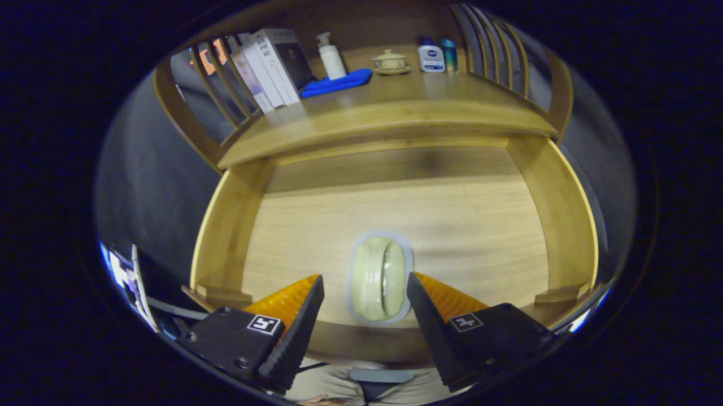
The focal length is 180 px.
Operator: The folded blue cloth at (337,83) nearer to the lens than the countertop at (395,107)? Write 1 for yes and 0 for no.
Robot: 0
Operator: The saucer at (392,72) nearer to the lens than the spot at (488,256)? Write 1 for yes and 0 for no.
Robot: 0
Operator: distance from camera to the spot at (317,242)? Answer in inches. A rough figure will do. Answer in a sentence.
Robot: The camera is separated from the spot at (317,242) by 10 in.
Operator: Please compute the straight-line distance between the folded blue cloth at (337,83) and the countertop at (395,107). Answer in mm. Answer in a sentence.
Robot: The countertop at (395,107) lies at a distance from the folded blue cloth at (337,83) of about 190 mm.
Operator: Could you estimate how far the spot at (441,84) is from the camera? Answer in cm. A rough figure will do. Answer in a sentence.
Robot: The distance between the lens and the spot at (441,84) is 24 cm.
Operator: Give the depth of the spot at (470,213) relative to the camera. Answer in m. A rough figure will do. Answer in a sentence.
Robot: The spot at (470,213) has a depth from the camera of 0.23 m.
